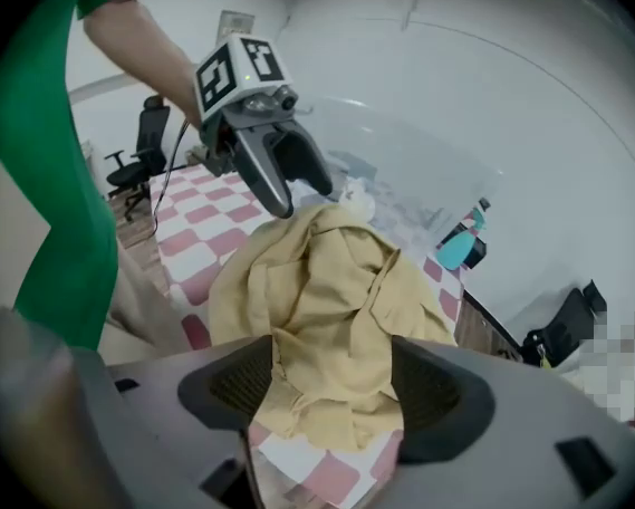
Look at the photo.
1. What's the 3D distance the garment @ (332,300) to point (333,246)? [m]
0.055 m
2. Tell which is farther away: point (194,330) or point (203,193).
point (203,193)
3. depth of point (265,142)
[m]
0.145 m
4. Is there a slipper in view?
no
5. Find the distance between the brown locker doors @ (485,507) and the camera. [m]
not in view
